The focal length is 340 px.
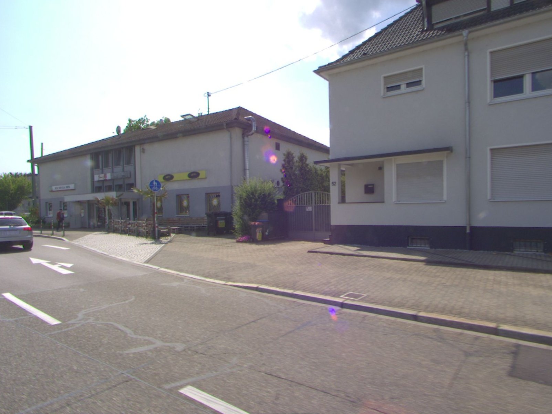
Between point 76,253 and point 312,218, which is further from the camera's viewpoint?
point 312,218

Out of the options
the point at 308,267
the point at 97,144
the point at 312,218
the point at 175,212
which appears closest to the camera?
the point at 308,267

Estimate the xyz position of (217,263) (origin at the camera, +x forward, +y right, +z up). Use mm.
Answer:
(10408, -1776, -1638)

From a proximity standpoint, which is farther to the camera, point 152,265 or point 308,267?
point 152,265

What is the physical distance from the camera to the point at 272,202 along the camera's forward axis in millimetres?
16663

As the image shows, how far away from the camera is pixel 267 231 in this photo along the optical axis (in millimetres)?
15310

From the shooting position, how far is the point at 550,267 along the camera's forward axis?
729cm

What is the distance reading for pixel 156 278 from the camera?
27.4 ft

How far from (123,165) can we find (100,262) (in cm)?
2004

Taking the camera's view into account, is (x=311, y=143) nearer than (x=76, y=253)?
No

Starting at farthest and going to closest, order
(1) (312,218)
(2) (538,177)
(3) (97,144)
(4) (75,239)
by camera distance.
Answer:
(3) (97,144)
(4) (75,239)
(1) (312,218)
(2) (538,177)

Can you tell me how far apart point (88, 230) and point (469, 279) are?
2644 centimetres

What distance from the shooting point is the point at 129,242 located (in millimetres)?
16733

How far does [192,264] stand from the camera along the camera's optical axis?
10.5 metres

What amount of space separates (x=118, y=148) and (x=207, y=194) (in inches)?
427

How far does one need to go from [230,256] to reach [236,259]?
2.41 feet

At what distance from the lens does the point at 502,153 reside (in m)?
10.00

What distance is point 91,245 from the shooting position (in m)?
16.6

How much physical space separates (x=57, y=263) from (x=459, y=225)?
506 inches

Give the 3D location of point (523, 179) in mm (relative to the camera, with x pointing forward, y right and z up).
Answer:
(9657, 7373, 776)

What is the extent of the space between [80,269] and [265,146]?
16783mm

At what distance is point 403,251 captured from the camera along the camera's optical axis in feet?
35.0

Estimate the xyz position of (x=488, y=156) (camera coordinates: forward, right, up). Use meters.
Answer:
(10.11, 6.59, 1.51)
